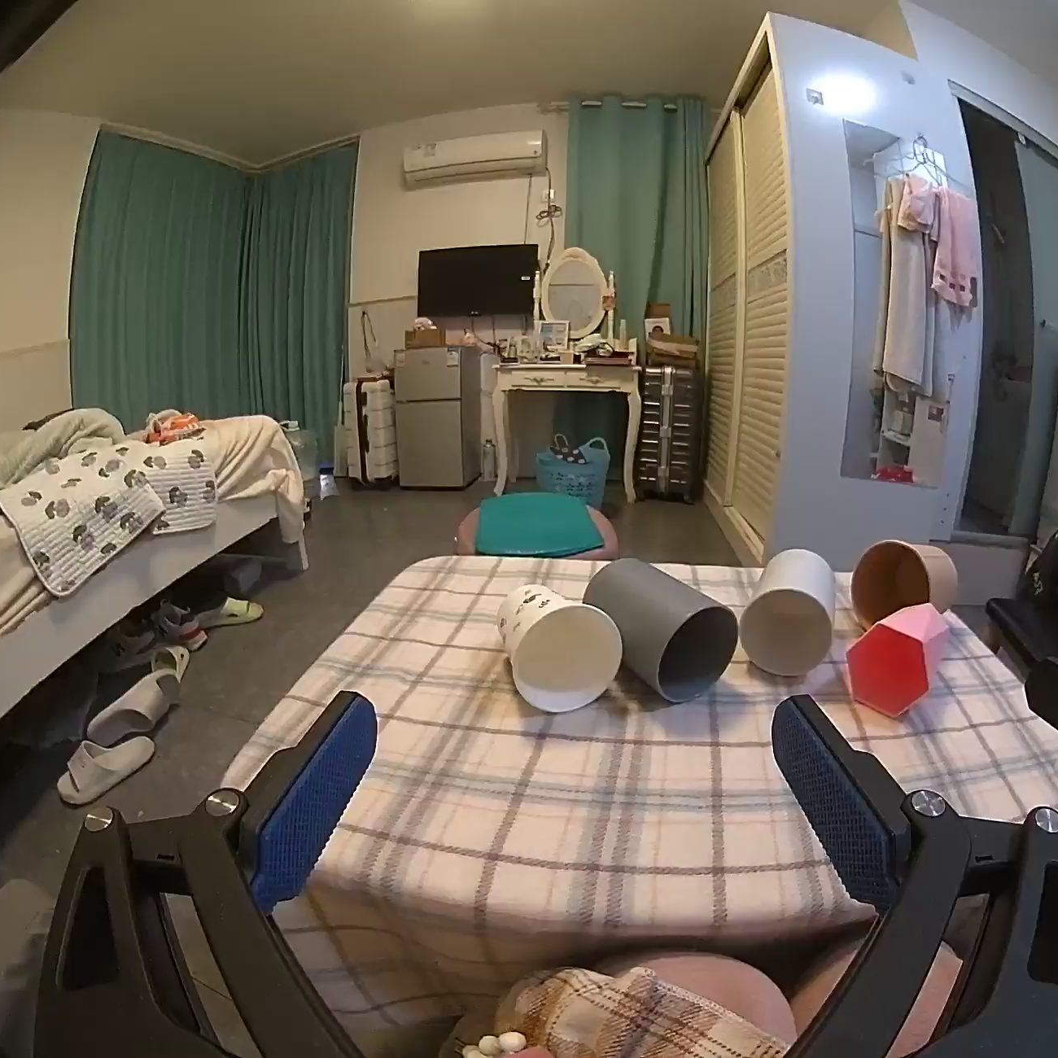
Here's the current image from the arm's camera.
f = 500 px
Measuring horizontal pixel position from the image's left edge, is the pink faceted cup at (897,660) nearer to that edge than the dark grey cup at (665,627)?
no
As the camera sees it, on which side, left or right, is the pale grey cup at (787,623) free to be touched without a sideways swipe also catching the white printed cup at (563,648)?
right
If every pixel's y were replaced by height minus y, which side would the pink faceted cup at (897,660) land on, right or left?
right
